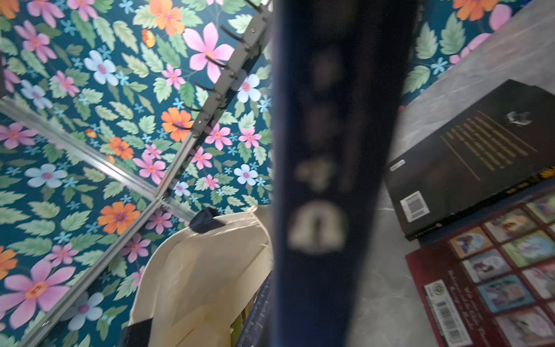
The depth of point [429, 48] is 45.6 cm.
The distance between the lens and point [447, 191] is 25.4 cm.
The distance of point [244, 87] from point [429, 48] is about 46.9 cm.
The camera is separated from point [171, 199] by 88.4 cm.
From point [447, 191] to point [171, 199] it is 91.2 cm.
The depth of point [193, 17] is 50.9 cm.
